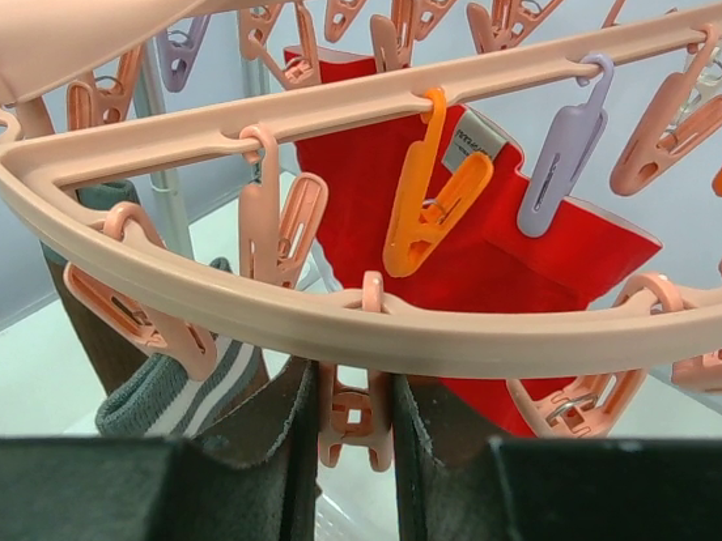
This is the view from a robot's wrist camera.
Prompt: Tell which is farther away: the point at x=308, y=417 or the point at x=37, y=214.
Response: point at x=37, y=214

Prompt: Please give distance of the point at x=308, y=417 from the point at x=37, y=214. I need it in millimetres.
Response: 79

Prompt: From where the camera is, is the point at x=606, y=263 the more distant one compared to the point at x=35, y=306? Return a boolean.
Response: False

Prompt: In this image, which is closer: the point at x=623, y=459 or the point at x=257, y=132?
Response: point at x=623, y=459

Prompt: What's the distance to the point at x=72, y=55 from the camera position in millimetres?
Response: 157

